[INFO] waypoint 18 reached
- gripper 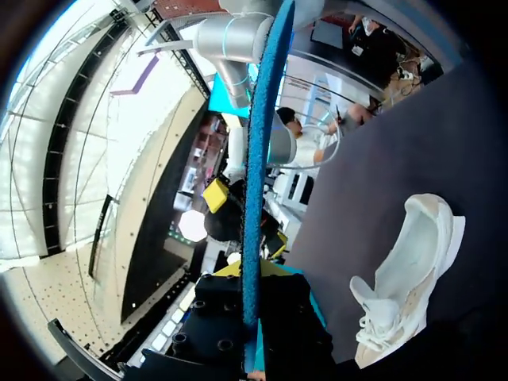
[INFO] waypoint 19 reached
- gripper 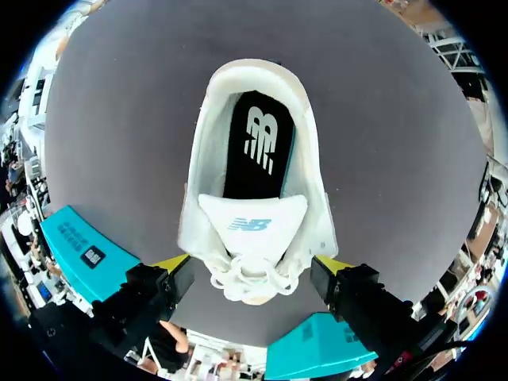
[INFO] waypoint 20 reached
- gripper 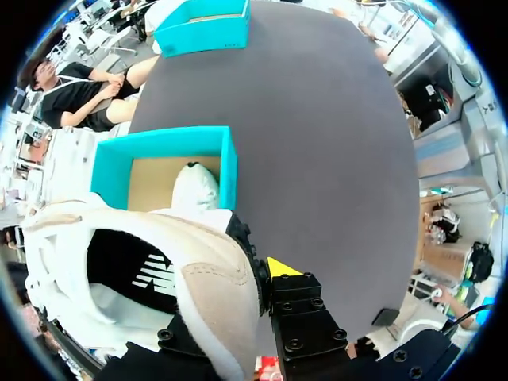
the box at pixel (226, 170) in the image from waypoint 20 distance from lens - 0.23 m
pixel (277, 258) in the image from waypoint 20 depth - 0.36 m
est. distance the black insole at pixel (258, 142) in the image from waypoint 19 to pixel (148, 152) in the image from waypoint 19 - 0.16 m
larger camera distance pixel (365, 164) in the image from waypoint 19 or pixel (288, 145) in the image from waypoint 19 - Pixel (365, 164) in the image from waypoint 19
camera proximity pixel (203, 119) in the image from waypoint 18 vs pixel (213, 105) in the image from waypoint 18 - Pixel (213, 105) in the image from waypoint 18
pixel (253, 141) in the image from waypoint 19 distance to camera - 0.15 m
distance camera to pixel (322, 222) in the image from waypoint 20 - 0.37 m
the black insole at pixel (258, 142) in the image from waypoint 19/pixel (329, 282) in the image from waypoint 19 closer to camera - Pixel (329, 282) in the image from waypoint 19
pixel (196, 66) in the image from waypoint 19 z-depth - 0.15 m
